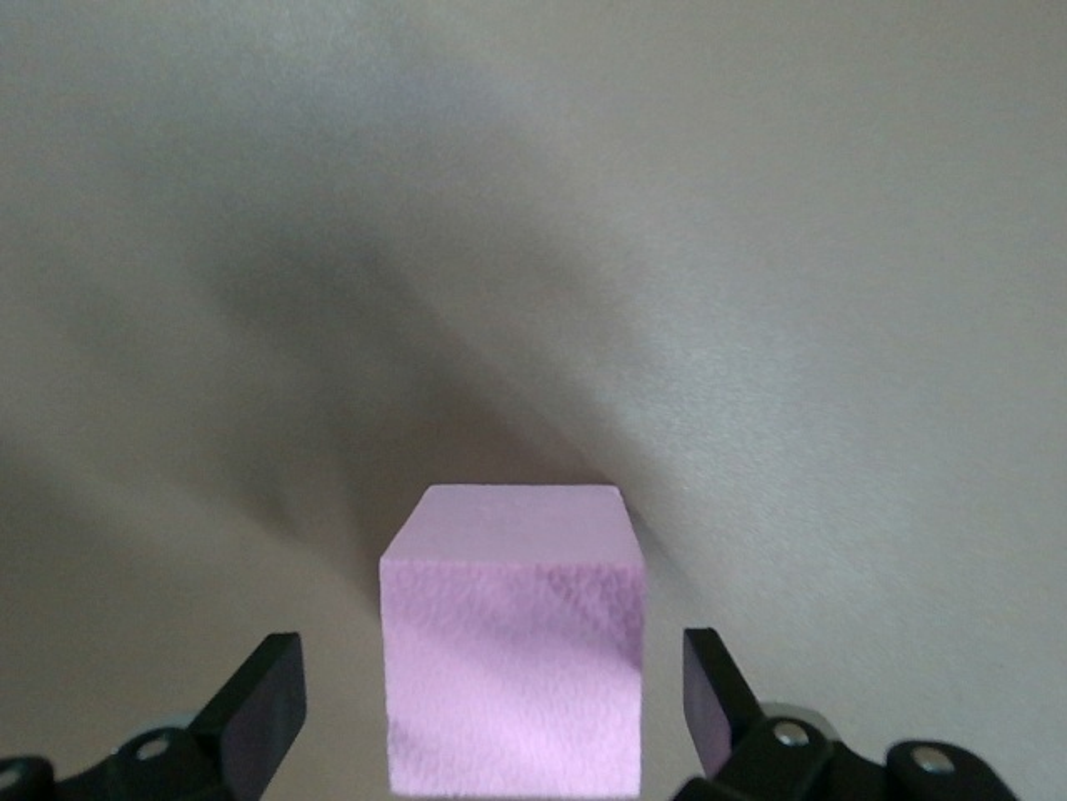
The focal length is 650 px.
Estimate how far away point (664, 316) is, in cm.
19.1
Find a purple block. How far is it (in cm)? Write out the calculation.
Pixel: (512, 584)
Opposite edges: (384, 641), (641, 641)
Size in the image = 641 - 384 = 257 px
Real size ≈ 5.5 cm
Distance = focal length × real size / size in the image = 650 × 5.5 / 257 = 13.9 cm
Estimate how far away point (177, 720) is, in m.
0.212
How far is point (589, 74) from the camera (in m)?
0.182
